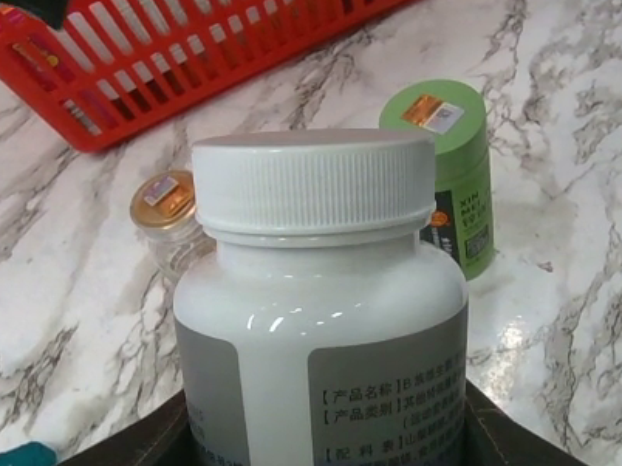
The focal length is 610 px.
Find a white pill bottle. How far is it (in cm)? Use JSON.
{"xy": [321, 324], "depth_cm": 8.3}
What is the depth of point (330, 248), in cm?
8.5
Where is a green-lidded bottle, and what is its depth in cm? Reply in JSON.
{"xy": [444, 107], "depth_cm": 27.7}
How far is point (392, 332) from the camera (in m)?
0.085
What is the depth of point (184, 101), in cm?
46.9
